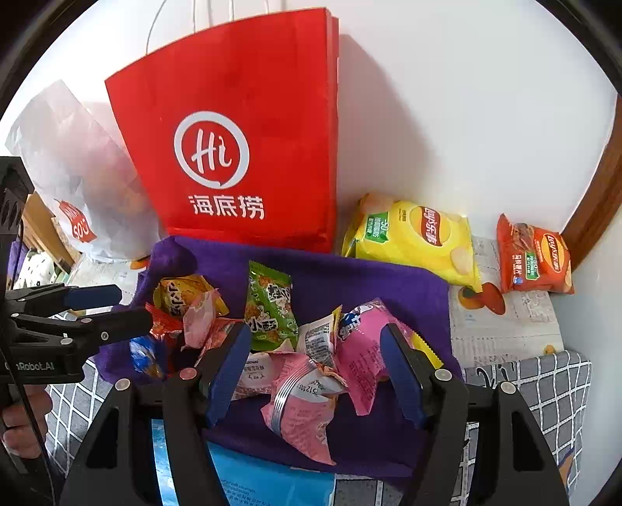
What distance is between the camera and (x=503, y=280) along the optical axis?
0.267 m

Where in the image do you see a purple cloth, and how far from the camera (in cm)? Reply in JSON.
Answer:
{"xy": [389, 288], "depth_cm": 25.0}

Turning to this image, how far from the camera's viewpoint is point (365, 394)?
15.1 cm

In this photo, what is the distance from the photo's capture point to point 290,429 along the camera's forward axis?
130 millimetres

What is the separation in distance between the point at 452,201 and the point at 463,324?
17.7cm

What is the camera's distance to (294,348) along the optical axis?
0.200 meters

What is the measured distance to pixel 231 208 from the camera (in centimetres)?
23.8

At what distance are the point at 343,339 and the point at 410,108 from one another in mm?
256

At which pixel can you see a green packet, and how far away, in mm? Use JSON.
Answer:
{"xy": [270, 308], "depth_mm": 204}

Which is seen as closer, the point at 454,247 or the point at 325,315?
the point at 325,315

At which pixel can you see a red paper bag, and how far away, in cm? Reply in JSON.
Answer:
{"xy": [233, 156], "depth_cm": 19.0}

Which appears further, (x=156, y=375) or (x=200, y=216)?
(x=200, y=216)

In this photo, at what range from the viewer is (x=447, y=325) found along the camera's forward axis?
21.4 centimetres

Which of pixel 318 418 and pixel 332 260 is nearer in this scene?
pixel 318 418

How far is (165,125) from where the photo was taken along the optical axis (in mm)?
164

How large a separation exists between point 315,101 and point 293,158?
0.177 feet

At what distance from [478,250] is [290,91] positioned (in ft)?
1.129

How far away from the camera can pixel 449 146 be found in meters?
0.241

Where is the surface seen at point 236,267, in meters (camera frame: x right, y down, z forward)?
(-0.097, 0.002, 0.281)

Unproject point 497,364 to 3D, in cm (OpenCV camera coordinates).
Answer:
(20.1, 11.0, 19.3)
